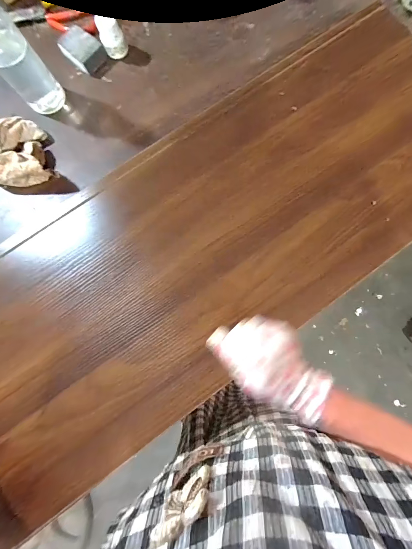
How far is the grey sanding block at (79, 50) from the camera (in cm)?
45.2
